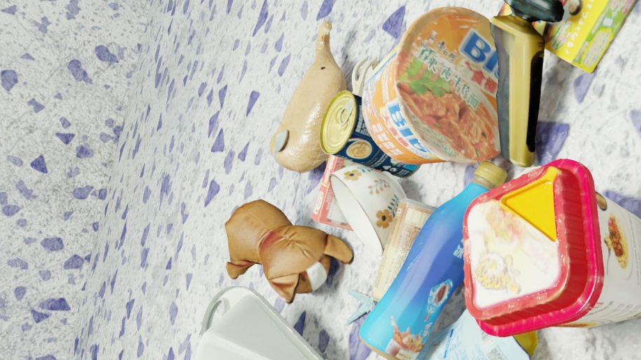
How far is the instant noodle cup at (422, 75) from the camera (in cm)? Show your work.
Endpoints: (436, 7), (436, 162)
True span ≈ 15.9 cm
Span in the image = 162 − 7 = 155 px
Focal length ≈ 640 px
Depth = focal length × true span / span in the image = 640 × 15.9 / 155 = 65.7 cm
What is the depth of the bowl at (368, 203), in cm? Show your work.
Endpoints: (330, 178), (397, 207)
True span ≈ 8.7 cm
Span in the image = √((397 − 330)² + (207 − 178)²) = 73 px
Depth = focal length × true span / span in the image = 640 × 8.7 / 73 = 76.3 cm
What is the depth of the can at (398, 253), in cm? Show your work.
Endpoints: (424, 203), (371, 296)
True span ≈ 11.7 cm
Span in the image = √((424 − 371)² + (296 − 203)²) = 107 px
Depth = focal length × true span / span in the image = 640 × 11.7 / 107 = 70.0 cm
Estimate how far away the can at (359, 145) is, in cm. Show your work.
Endpoints: (336, 94), (406, 176)
True span ≈ 12.9 cm
Span in the image = √((406 − 336)² + (176 − 94)²) = 108 px
Depth = focal length × true span / span in the image = 640 × 12.9 / 108 = 76.4 cm
